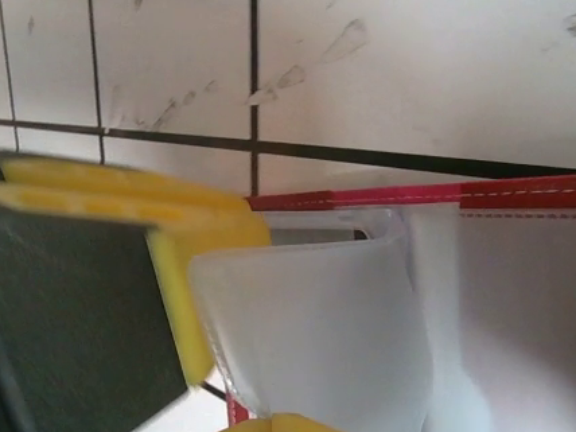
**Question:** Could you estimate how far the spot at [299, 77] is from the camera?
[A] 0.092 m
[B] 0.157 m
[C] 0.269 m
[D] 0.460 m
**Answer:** [B] 0.157 m

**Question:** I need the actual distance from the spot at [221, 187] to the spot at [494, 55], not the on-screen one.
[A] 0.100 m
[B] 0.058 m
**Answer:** [A] 0.100 m

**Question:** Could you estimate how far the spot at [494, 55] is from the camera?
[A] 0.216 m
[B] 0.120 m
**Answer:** [B] 0.120 m

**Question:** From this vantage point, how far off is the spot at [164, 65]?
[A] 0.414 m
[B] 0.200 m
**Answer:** [B] 0.200 m

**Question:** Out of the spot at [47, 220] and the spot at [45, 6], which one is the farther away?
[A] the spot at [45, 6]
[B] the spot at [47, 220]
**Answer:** [A] the spot at [45, 6]

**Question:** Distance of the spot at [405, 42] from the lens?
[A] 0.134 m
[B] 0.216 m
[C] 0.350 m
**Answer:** [A] 0.134 m

